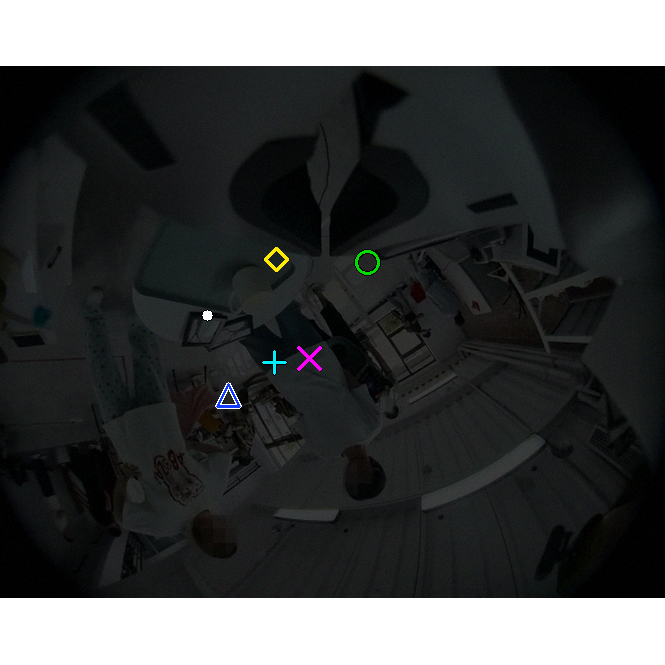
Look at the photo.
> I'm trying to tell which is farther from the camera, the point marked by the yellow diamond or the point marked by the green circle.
The point marked by the green circle
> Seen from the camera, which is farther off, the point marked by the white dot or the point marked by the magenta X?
The point marked by the magenta X
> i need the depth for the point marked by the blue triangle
About 210.8 cm
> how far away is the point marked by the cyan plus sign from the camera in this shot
About 77.1 cm
